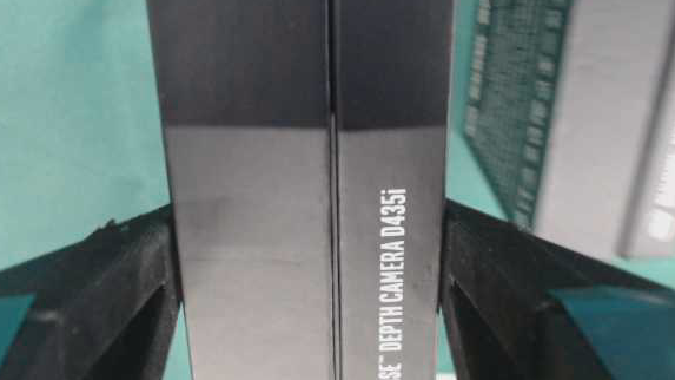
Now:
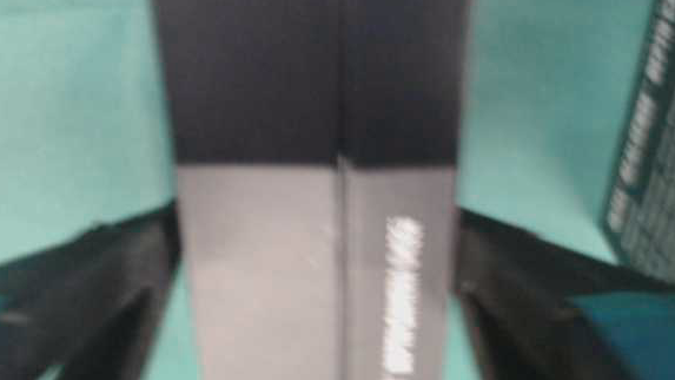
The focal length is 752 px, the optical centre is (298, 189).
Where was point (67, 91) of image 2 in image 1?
[55, 54]
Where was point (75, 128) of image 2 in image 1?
[62, 82]
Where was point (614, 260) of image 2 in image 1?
[473, 161]
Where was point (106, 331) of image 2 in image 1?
on the gripper
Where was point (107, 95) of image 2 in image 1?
[86, 55]
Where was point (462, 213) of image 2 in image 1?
on the gripper
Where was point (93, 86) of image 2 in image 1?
[75, 49]
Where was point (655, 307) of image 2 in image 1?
on the gripper
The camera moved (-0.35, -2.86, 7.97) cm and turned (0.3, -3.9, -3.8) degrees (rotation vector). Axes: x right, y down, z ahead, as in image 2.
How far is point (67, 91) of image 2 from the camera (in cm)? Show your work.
Match in image 1: (55, 54)
Lens distortion: small
Without the rotation = (55, 54) rotated by (-0.3, 3.9, 3.8) degrees = (120, 47)
Disparity in x = 120 - 67 = 53 px
Pixels from centre = 120 - 298 = -178 px
Depth = (focal length · move right - pixels from centre · move ahead) / disparity = (752 · (-0.35) - (-178) · 7.97) / 53 = (-263.2 - (-1418.66)) / 53 = 1155.46 / 53 = 21.8 cm
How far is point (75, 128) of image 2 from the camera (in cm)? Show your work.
Match in image 1: (62, 82)
Lens distortion: small
Without the rotation = (62, 82) rotated by (-0.3, 3.9, 3.8) degrees = (125, 75)
Disparity in y = 75 - 128 = -53 px
Pixels from centre = 75 - 189 = -114 px
Depth = (focal length · move down - pixels from centre · move ahead) / disparity = (752 · (-2.86) - (-114) · 7.97) / (-53) = (-2150.72 - (-908.58)) / (-53) = -1242.14 / (-53) = 23.4 cm
